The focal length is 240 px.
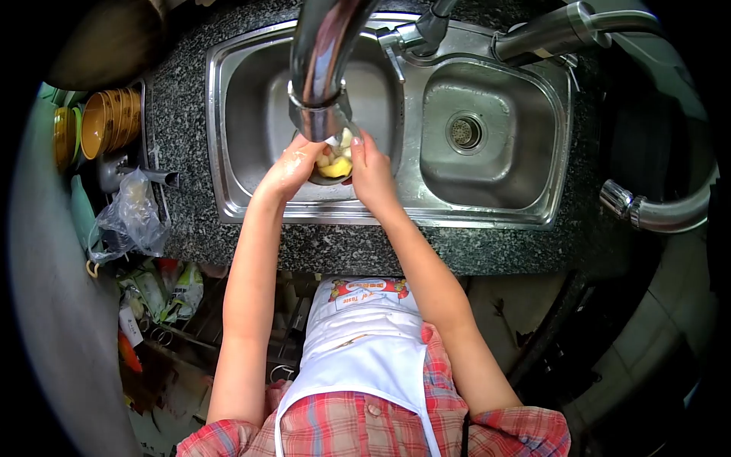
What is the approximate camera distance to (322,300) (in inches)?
20.83

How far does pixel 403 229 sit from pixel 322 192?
203 millimetres

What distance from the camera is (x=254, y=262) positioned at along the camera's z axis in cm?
27.0

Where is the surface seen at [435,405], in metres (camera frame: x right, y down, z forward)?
(0.067, 0.170, 0.186)

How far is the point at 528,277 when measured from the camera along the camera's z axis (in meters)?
0.732

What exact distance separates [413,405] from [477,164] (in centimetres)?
51.9

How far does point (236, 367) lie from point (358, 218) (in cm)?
30.2

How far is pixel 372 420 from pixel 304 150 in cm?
29.8

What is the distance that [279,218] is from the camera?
29.5 centimetres

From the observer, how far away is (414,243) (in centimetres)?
32.0

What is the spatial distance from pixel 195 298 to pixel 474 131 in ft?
4.338

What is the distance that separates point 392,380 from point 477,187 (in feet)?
1.433

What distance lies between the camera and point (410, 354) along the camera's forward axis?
262mm

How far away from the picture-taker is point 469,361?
0.815 feet

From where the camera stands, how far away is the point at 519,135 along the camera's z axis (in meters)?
0.446

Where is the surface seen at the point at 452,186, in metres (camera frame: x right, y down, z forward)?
(0.181, -0.112, 0.482)

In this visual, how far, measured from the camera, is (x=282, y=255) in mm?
444

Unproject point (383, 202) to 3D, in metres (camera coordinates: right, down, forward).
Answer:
(0.018, -0.047, 0.316)
